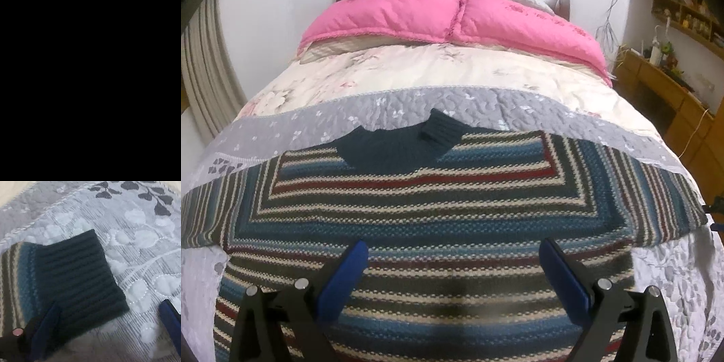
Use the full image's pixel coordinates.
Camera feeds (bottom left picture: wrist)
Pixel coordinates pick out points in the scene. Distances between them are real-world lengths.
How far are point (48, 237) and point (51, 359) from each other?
0.402 ft

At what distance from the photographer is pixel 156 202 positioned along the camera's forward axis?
14.0cm

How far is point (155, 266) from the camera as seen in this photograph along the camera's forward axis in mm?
118

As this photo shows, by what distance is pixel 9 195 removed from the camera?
260 millimetres

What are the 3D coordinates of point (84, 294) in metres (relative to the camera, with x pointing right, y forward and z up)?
(-0.005, 0.115, -0.018)

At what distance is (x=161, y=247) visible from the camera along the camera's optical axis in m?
0.122

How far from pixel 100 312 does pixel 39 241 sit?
0.333 ft

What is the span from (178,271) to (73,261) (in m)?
0.095

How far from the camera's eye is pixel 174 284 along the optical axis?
4.33 inches

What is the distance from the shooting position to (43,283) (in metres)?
0.125

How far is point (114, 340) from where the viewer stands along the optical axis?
10.6 centimetres

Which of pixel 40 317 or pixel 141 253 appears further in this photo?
pixel 141 253

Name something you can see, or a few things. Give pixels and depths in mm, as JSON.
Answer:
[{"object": "dark ribbed cuff", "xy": [81, 280], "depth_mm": 120}, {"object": "grey leaf-patterned quilt", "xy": [169, 252], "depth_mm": 120}]

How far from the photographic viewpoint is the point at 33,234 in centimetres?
16.0

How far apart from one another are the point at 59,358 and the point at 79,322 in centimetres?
4.2

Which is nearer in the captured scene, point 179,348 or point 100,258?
point 179,348

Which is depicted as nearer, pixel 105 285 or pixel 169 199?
pixel 105 285

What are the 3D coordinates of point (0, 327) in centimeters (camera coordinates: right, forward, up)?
(-9.7, 12.4, -6.0)
